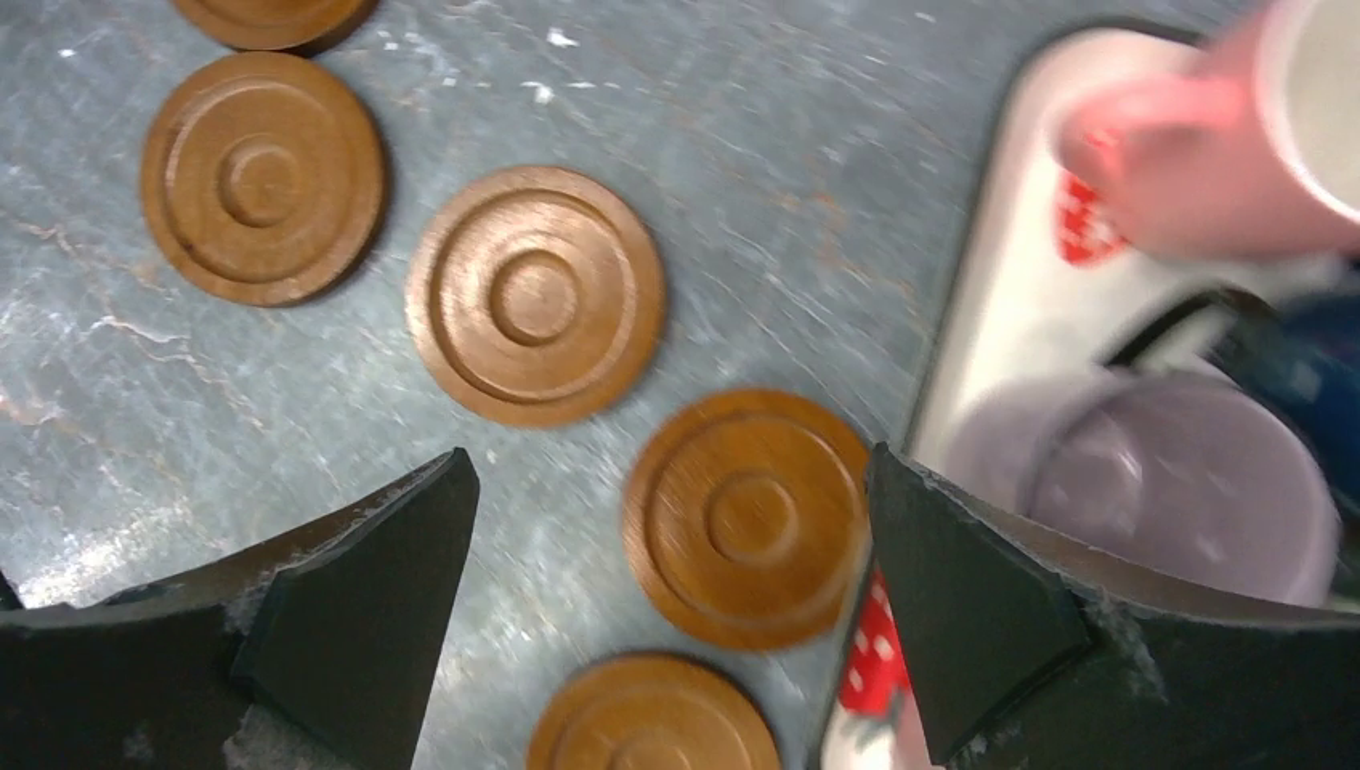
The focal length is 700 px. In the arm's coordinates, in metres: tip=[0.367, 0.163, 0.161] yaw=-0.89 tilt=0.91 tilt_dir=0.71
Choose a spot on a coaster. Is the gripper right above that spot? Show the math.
Coaster: at (751, 514)
Spot straight below the gripper: (684, 433)
Gap right in the image ≈ 0.028 m
Gap up in the image ≈ -0.033 m
Image right, in the arm's axes = (cos(yaw), sin(yaw)) = (cos(-0.89), sin(-0.89)) = (0.629, -0.777)
Image up, in the arm's axes = (-sin(yaw), cos(yaw)) = (0.777, 0.629)
Move = gap right × image right + gap up × image up = 0.028 × (0.629, -0.777) + (-0.033) × (0.777, 0.629) = (-0.008, -0.043) m
New position = tip + move = (0.367, 0.163) + (-0.008, -0.043) = (0.359, 0.120) m
Distance to move = √((-0.008)² + (-0.043)²) = 0.044 m
Lined up (within 0.02 m)? 0.044 ≥ 0.02, so no
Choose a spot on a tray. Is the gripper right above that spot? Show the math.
Tray: at (995, 321)
Spot straight below the gripper: (684, 433)
Gap right in the image ≈ 0.128 m
Gap up in the image ≈ 0.047 m
Image right, in the arm's axes = (cos(yaw), sin(yaw)) = (cos(-0.89), sin(-0.89)) = (0.629, -0.777)
Image up, in the arm's axes = (-sin(yaw), cos(yaw)) = (0.777, 0.629)
Move = gap right × image right + gap up × image up = 0.128 × (0.629, -0.777) + 0.047 × (0.777, 0.629) = (0.117, -0.070) m
New position = tip + move = (0.367, 0.163) + (0.117, -0.070) = (0.484, 0.093) m
Distance to move = √(0.117² + (-0.070)²) = 0.136 m
Lined up (within 0.02 m)? 0.136 ≥ 0.02, so no
